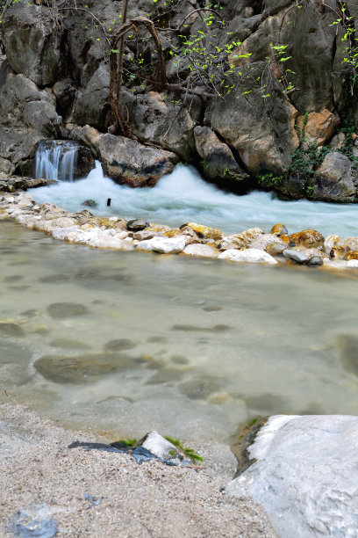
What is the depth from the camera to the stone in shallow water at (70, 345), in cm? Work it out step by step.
Edges: (50, 341), (90, 348)
Actual size across the view ≈ 28.1 cm
Apparent size = √((90 − 50)² + (348 − 341)²) = 41 px
Focal length ≈ 360 px
Depth = focal length × actual size ÷ apparent size = 360 × 28.1 ÷ 41 = 246.7 cm
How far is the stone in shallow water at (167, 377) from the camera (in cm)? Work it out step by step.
Edges: (148, 378), (183, 373)
Actual size across the view ≈ 21.0 cm
Apparent size = √((183 − 148)² + (378 − 373)²) = 35 px
Depth = focal length × actual size ÷ apparent size = 360 × 21.0 ÷ 35 = 216.0 cm
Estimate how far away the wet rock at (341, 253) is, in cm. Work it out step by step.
Edges: (330, 251), (349, 251)
Actual size across the view ≈ 29.8 cm
Apparent size = 349 − 330 = 19 px
Depth = focal length × actual size ÷ apparent size = 360 × 29.8 ÷ 19 = 564.6 cm
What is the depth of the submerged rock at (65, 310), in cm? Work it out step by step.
Edges: (47, 311), (88, 309)
Actual size across the view ≈ 35.3 cm
Apparent size = √((88 − 47)² + (311 − 309)²) = 41 px
Depth = focal length × actual size ÷ apparent size = 360 × 35.3 ÷ 41 = 310.0 cm
